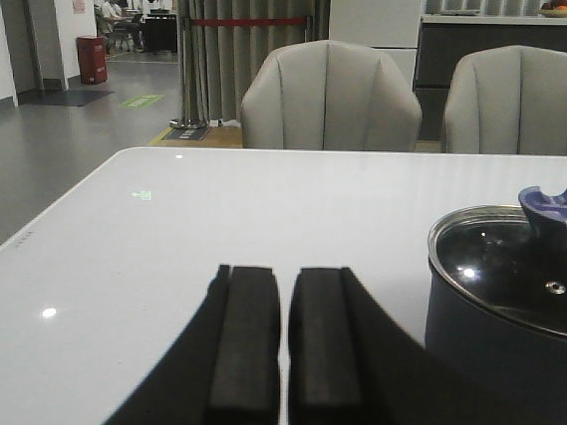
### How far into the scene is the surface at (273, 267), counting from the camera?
0.527 meters

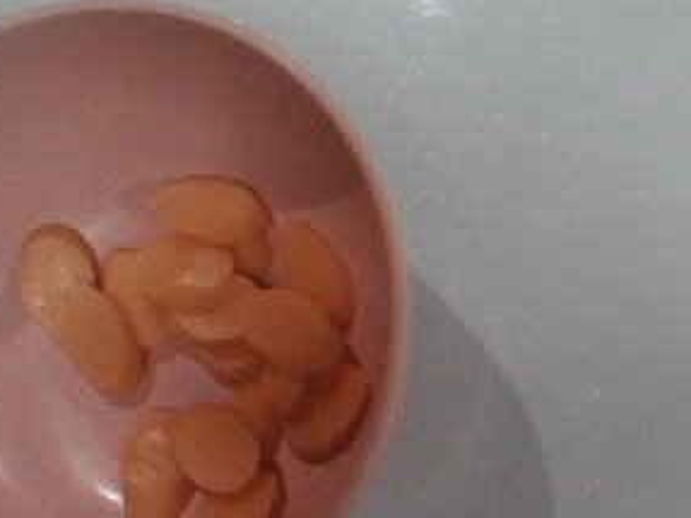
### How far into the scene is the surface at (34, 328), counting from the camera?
0.301 meters

